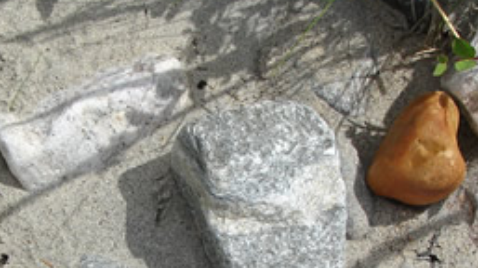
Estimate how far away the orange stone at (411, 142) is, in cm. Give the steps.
Opposite edges: (425, 93), (425, 207)
Physical size ≈ 8.1 cm
Size in the image = 207 - 93 = 114 px
Focal length ≈ 1230 px
Distance from the camera = focal length × physical size / size in the image = 1230 × 8.1 / 114 = 87.4 cm
